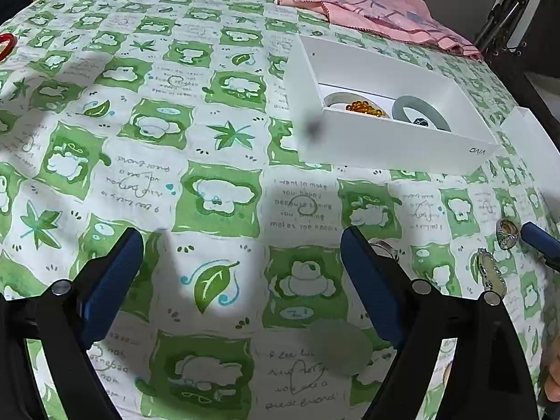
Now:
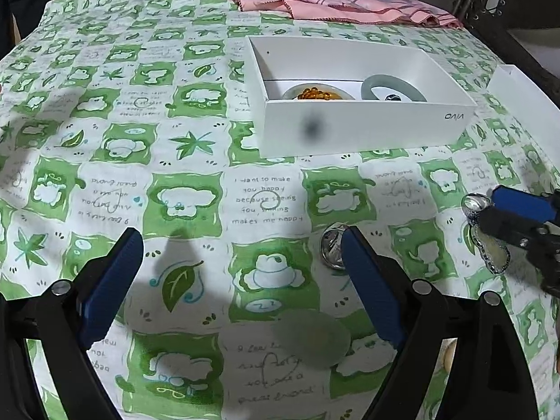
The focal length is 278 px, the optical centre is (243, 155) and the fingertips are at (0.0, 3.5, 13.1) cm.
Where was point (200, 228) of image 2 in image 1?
[238, 226]
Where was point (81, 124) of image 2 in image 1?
[107, 94]
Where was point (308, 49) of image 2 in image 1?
[352, 59]
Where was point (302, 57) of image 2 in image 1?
[344, 65]
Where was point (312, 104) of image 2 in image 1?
[364, 118]
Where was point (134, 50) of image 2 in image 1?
[168, 25]
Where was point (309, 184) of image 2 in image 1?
[345, 195]
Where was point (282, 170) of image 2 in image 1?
[320, 177]
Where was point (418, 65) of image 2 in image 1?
[448, 94]
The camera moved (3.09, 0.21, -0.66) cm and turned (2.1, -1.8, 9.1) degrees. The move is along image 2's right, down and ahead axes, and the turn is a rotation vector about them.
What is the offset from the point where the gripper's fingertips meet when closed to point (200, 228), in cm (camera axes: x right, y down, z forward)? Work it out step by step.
In image 1: (238, 226)
Lens distortion: small
With the camera's turn undone = (238, 226) rotated by (-2.1, 1.8, -9.1) degrees = (259, 236)
Parallax in x = 259 − 200 = 59 px
Pixels from centre = 259 − 243 = 16 px
Depth = (focal length × move right − pixels from centre × move ahead) / parallax = (278 × 3.09 − 16 × (-0.66)) / 59 = (859.02 − (-10.56)) / 59 = 869.58 / 59 = 14.7 cm
Right of the camera = (x − centre x) × depth / focal length = (200 − 243) × 14.7 / 278 = -2.3 cm
Down from the camera = (y − centre y) × depth / focal length = (228 − 155) × 14.7 / 278 = 3.9 cm
From the fingertips = (right, down, depth) − fingertips = (-2.3, 3.9, 14.7) − (0.0, 3.5, 13.1) = (-2.3, 0.4, 1.6) cm
If I closed now, would that point be between the fingertips? maybe
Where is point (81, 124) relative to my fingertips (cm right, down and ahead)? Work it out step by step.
In image 1: (107, 94)
Lens distortion: too large to triangulate
Depth by eye ≈ 20.0 cm
Right of the camera ≈ -13.3 cm
Down from the camera ≈ -2.6 cm
From the fingertips = (right, down, depth) − fingertips = (-13.3, -2.6, 20.0) − (0.0, 3.5, 13.1) = (-13.3, -6.1, 6.9) cm
If I closed now, would that point be between the fingertips? no
